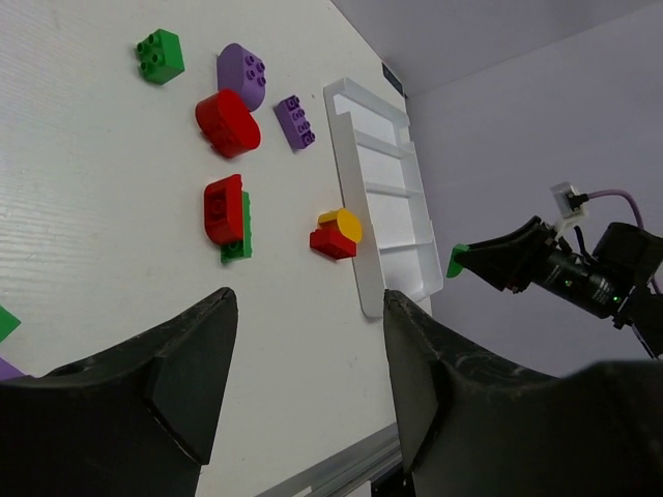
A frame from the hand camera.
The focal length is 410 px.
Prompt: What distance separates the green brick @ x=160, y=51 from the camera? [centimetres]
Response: 33.4 centimetres

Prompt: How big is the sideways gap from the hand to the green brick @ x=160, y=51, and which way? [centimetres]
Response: left: 13.2 centimetres

